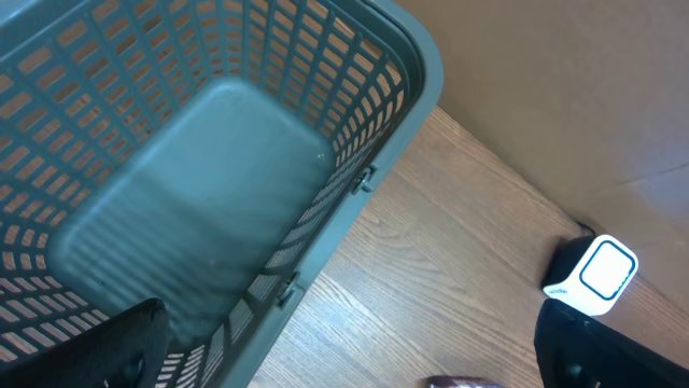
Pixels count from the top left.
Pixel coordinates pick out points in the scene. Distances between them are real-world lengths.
1. Compute the norm of the vector from the spot at (439,241) to the spot at (83,313). Round it. Say it as you would aloud.
fifty centimetres
2. Checking: how far is the spot at (371,246) from my camera right now? Round it. Say it as you would aloud.
fifty-six centimetres
3. In three-dimensional space, how far apart are the spot at (92,175) and the spot at (459,249)? Round it. Say it as you would aloud.
fifty-four centimetres
